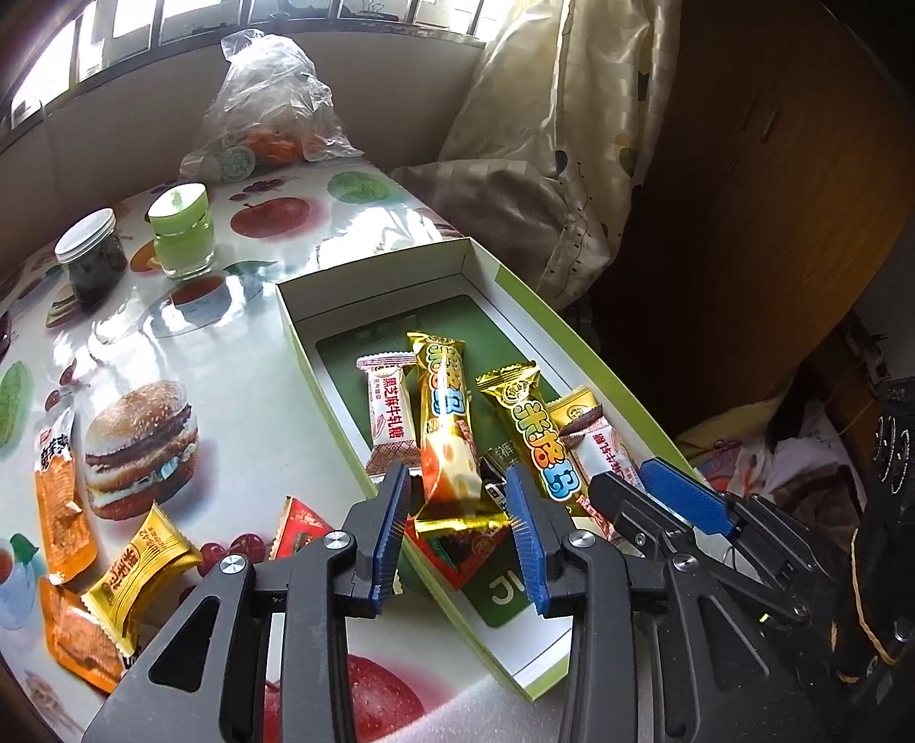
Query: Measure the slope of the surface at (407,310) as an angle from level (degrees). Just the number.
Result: 5
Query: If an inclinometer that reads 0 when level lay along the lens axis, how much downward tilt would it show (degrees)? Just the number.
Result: 51
